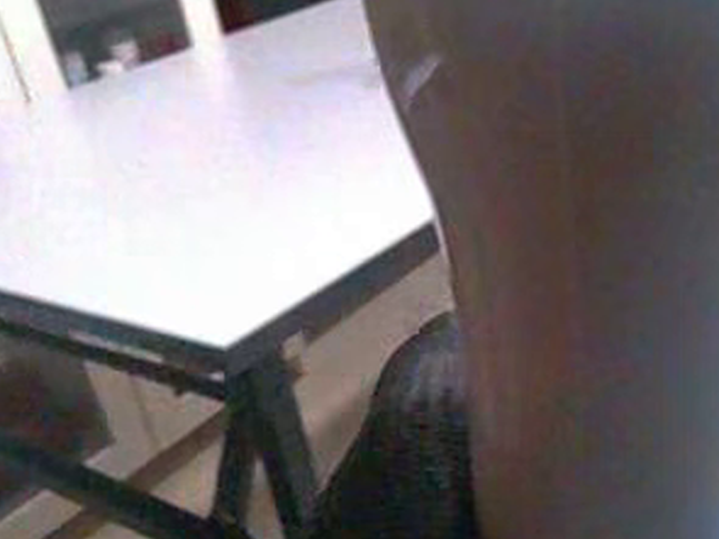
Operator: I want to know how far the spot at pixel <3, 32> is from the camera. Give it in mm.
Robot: 1318
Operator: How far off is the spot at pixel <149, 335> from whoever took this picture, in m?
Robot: 0.522
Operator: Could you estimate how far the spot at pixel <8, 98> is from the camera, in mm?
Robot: 1330
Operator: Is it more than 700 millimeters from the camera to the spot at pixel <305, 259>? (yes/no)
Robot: no
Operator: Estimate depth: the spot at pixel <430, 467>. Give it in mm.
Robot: 68
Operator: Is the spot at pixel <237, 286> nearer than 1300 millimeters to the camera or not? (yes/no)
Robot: yes
